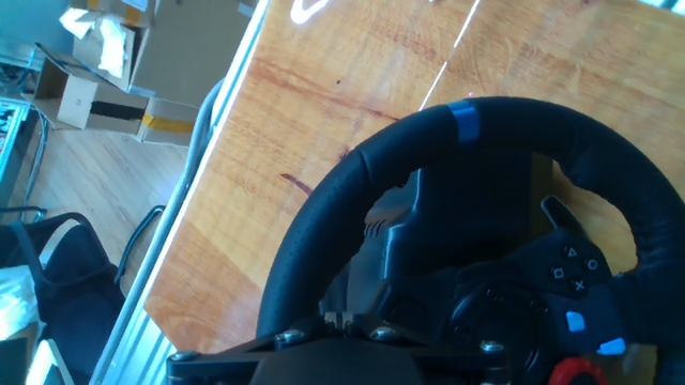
1. How far is the spot at (39, 237) from where the picture was taken in inches? Round it.
~62 in
2. Is the spot at (170, 78) less than 30 in out from the lens?
no
3. Give the depth of the spot at (581, 43) relative to the camera. I need it in inches. Round it.
~16 in
4. Depth estimate for the spot at (61, 167), please. I need it in inches. Round it.
~97 in
5. Let me know the depth of the spot at (244, 73). I need it in inches. Round it.
~25 in
